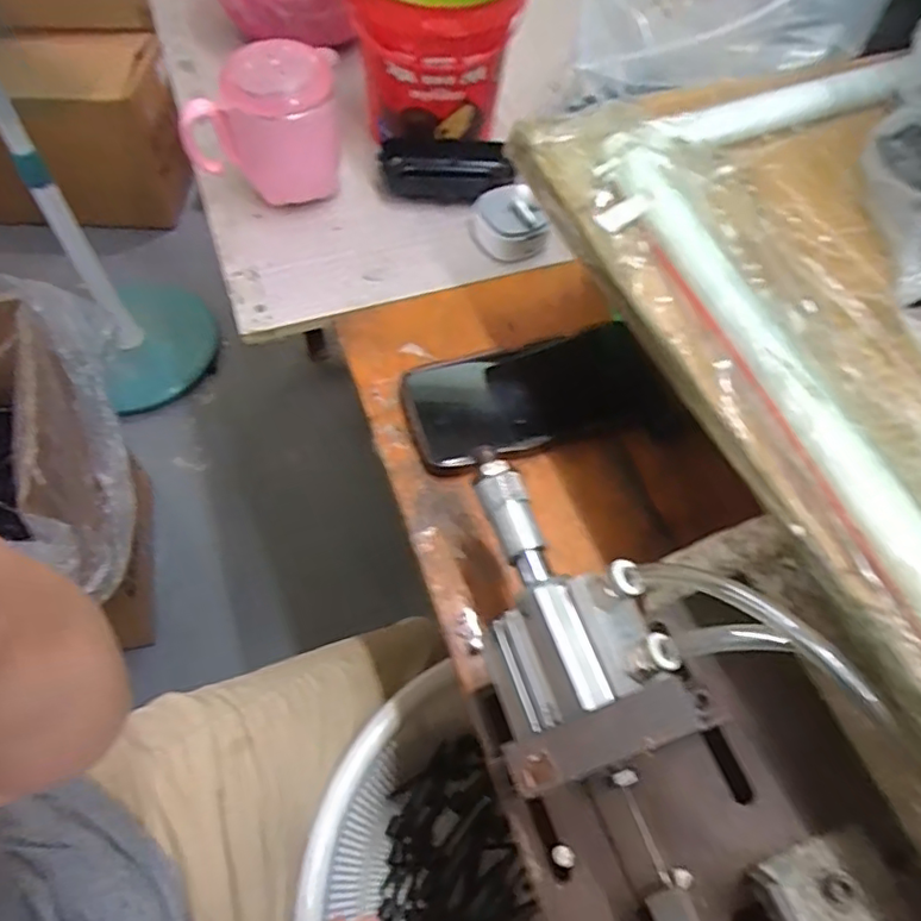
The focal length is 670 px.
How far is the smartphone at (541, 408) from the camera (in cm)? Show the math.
Opposite edges: (410, 434), (660, 374)
Actual size across the view ≈ 16.5 cm
Size in pixels = √((660 - 410)² + (434 - 374)²) = 257 px
Depth = focal length · actual size / size in pixels = 670 · 16.5 / 257 = 43.0 cm
